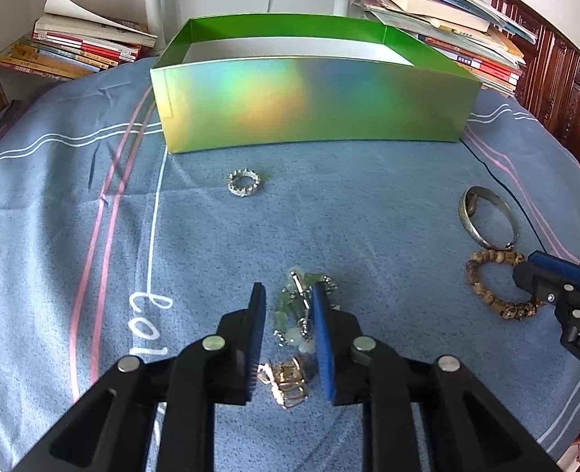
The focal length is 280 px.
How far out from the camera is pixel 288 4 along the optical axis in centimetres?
42.4

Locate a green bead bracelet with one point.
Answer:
(294, 309)

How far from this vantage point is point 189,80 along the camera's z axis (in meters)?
0.153

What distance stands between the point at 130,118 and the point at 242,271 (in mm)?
213

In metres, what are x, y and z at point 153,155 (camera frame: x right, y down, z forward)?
(-0.111, -0.064, 0.201)

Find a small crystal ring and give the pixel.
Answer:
(244,182)

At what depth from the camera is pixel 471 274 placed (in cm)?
14.8

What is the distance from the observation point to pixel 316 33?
300 millimetres

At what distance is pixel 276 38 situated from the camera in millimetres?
298

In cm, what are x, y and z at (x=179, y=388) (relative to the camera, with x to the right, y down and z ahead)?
(-2.7, 3.8, 5.8)

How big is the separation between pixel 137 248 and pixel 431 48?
13.51 inches

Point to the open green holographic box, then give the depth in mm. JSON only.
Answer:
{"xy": [314, 104], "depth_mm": 186}

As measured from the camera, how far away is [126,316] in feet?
0.409

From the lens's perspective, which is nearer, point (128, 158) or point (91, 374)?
point (91, 374)

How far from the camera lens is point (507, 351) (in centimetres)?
11.8

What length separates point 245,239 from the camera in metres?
0.158

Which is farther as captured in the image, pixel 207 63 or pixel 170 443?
pixel 207 63

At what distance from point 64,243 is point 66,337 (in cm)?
6.8

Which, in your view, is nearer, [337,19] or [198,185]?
[198,185]

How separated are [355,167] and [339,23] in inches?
9.75
